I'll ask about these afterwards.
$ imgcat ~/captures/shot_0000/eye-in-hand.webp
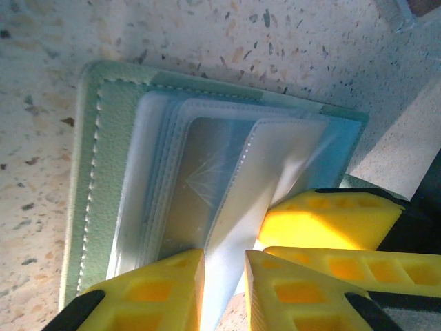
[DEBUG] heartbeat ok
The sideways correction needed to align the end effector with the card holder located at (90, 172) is 32 mm to the left.
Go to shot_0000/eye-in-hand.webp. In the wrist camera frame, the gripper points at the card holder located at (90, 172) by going up.
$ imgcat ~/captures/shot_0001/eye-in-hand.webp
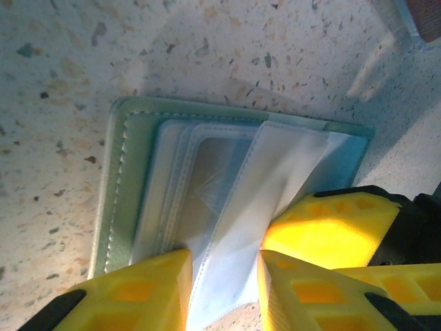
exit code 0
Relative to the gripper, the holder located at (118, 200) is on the left.
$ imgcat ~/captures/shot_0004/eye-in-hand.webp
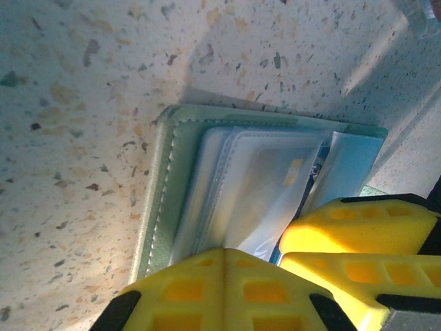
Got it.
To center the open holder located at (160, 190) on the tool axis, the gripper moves 18 mm to the left and 33 mm up.
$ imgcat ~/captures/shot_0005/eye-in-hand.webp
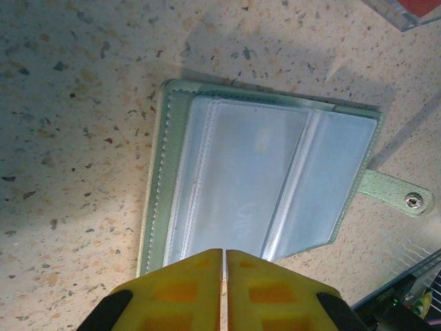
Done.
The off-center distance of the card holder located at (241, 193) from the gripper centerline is 8 mm to the right.
